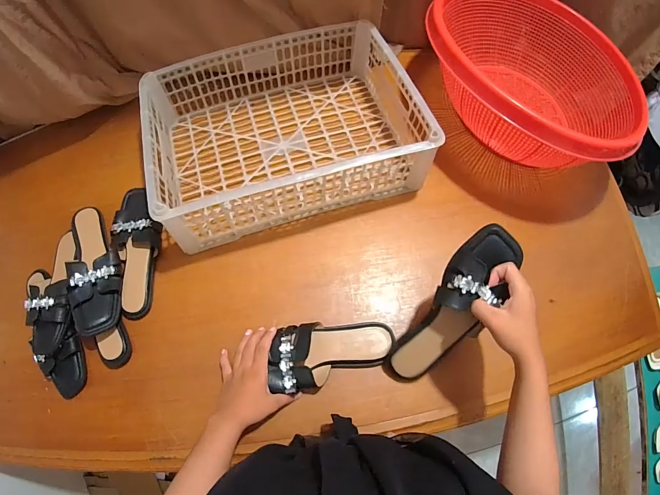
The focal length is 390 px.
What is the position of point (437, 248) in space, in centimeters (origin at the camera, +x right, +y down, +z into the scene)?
(17.9, 0.1, 63.2)

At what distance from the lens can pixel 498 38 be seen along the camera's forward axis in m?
0.753

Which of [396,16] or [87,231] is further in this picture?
[396,16]

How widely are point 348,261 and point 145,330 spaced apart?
34.8 centimetres

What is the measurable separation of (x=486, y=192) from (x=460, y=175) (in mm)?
57

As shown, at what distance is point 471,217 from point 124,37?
0.705 m

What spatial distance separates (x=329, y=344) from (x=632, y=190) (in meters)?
1.701

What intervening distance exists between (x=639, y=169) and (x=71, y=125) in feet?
6.919

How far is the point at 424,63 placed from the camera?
76.3 cm

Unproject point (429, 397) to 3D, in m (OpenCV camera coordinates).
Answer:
(0.152, 0.224, 0.542)

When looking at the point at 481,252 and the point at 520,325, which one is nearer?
the point at 520,325

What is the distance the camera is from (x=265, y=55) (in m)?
0.648

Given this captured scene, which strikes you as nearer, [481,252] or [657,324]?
[481,252]

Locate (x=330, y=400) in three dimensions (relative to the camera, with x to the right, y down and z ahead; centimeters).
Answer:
(0.2, 22.6, 54.8)

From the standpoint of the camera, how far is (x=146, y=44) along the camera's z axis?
1.910 ft

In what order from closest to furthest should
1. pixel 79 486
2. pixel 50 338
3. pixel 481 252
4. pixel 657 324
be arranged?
pixel 481 252 < pixel 50 338 < pixel 657 324 < pixel 79 486

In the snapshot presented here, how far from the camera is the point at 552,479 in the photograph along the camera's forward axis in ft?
1.058

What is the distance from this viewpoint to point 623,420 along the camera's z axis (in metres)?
0.991

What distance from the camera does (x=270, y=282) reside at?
1.979ft

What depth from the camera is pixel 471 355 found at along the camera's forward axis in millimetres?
549

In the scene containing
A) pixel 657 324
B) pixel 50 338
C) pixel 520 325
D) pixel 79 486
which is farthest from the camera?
pixel 79 486

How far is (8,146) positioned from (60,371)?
0.585 meters

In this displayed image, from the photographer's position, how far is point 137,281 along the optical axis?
1.899ft
